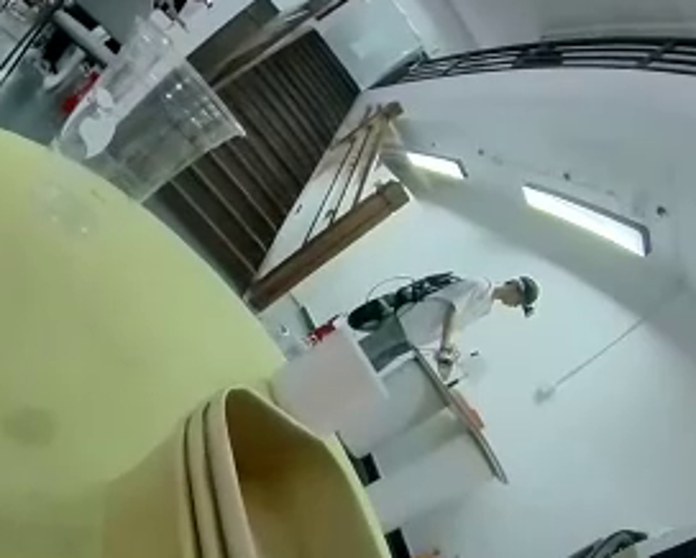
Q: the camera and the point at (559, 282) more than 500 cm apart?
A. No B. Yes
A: A
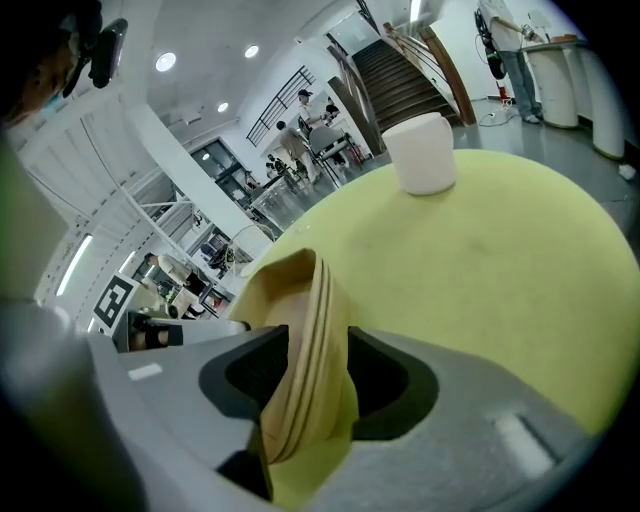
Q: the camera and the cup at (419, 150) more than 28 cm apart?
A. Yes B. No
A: B
